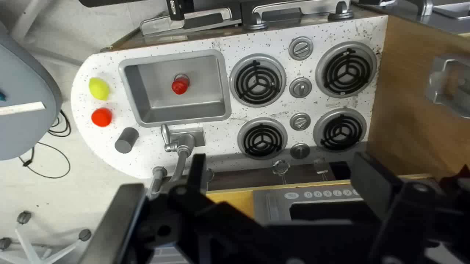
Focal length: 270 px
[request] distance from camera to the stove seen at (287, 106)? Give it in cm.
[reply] 66.5 cm.
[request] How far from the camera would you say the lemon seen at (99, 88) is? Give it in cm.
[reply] 62.2 cm.
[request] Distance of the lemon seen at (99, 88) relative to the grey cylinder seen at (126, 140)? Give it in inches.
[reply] 5.3 in.
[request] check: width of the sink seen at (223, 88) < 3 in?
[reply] No.
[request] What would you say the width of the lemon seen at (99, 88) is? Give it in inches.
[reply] 1.7 in.
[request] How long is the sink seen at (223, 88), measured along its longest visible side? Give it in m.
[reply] 0.249 m.
